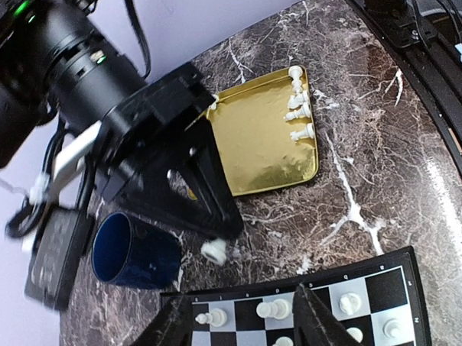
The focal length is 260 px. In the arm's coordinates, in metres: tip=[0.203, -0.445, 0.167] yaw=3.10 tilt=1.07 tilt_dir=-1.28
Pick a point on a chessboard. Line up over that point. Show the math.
Chessboard: at (385, 284)
Where the gripper would land: (327, 301)
Error right in the image ~ 0.050 m
Error up in the image ~ 0.005 m
Image right, in the arm's axes = (cos(yaw), sin(yaw)) = (cos(3.10), sin(3.10)) = (-0.999, 0.042)
Image up, in the arm's axes = (-sin(yaw), cos(yaw)) = (-0.042, -0.999)
Move = error right * image right + error up * image up = 0.050 * (-0.999, 0.042) + 0.005 * (-0.042, -0.999) = (-0.050, -0.003) m
Target = tip + move = (0.203, -0.445) + (-0.050, -0.003) = (0.153, -0.448) m
Length of the move = sqrt((-0.050)**2 + (-0.003)**2) = 0.050 m
Lined up already (within 0.02 m)? 0.050 >= 0.02, so no
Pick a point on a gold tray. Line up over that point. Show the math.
Gold tray: at (262, 160)
Where the gripper would land: (327, 301)
Error right in the image ~ -0.058 m
Error up in the image ~ 0.166 m
Image right, in the arm's axes = (cos(yaw), sin(yaw)) = (cos(3.10), sin(3.10)) = (-0.999, 0.042)
Image up, in the arm's axes = (-sin(yaw), cos(yaw)) = (-0.042, -0.999)
Move = error right * image right + error up * image up = -0.058 * (-0.999, 0.042) + 0.166 * (-0.042, -0.999) = (0.051, -0.168) m
Target = tip + move = (0.203, -0.445) + (0.051, -0.168) = (0.254, -0.613) m
Length of the move = sqrt(0.051**2 + (-0.168)**2) = 0.176 m
Lined up already (within 0.02 m)? 0.176 >= 0.02, so no
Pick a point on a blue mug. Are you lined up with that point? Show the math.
Blue mug: at (137, 256)
Where the gripper would land: (327, 301)
Error right in the image ~ -0.175 m
Error up in the image ~ 0.050 m
Image right, in the arm's axes = (cos(yaw), sin(yaw)) = (cos(3.10), sin(3.10)) = (-0.999, 0.042)
Image up, in the arm's axes = (-sin(yaw), cos(yaw)) = (-0.042, -0.999)
Move = error right * image right + error up * image up = -0.175 * (-0.999, 0.042) + 0.050 * (-0.042, -0.999) = (0.173, -0.057) m
Target = tip + move = (0.203, -0.445) + (0.173, -0.057) = (0.376, -0.502) m
Length of the move = sqrt(0.173**2 + (-0.057)**2) = 0.182 m
Lined up (within 0.02 m)? 0.182 >= 0.02, so no
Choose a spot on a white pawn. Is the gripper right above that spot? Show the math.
White pawn: at (308, 132)
Where the gripper would land: (327, 301)
Error right in the image ~ 0.007 m, after correcting for the viewing angle (in raw pixels, the point is left of the landing spot)
Error up in the image ~ 0.172 m
Image right, in the arm's axes = (cos(yaw), sin(yaw)) = (cos(3.10), sin(3.10)) = (-0.999, 0.042)
Image up, in the arm's axes = (-sin(yaw), cos(yaw)) = (-0.042, -0.999)
Move = error right * image right + error up * image up = 0.007 * (-0.999, 0.042) + 0.172 * (-0.042, -0.999) = (-0.014, -0.172) m
Target = tip + move = (0.203, -0.445) + (-0.014, -0.172) = (0.189, -0.617) m
Length of the move = sqrt((-0.014)**2 + (-0.172)**2) = 0.173 m
Lined up (within 0.02 m)? 0.173 >= 0.02, so no
